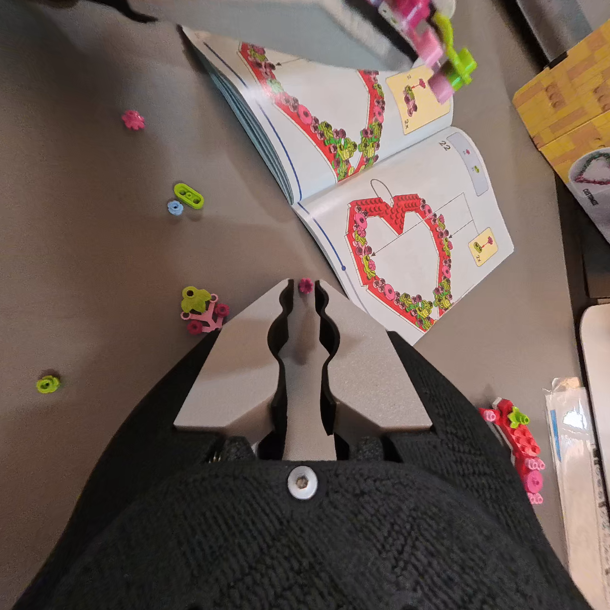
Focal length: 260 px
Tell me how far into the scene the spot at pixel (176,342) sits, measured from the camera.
135mm

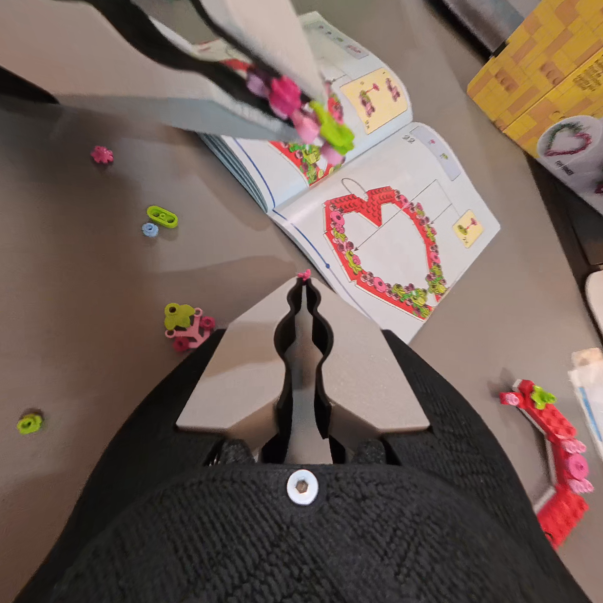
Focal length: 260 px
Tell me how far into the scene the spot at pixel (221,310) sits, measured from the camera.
149mm

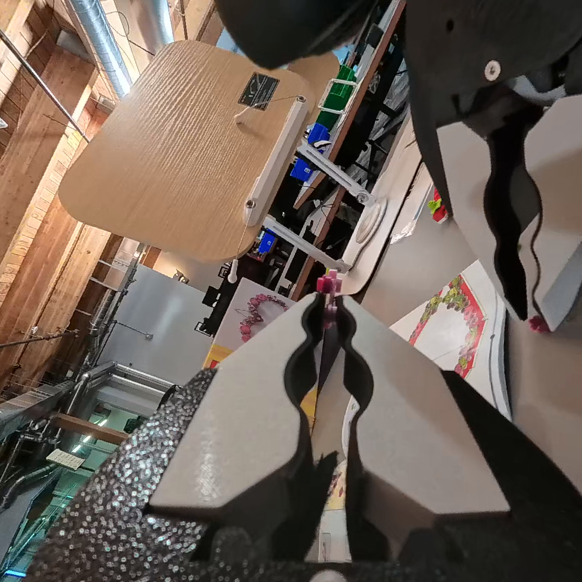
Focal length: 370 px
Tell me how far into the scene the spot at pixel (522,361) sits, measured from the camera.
181mm

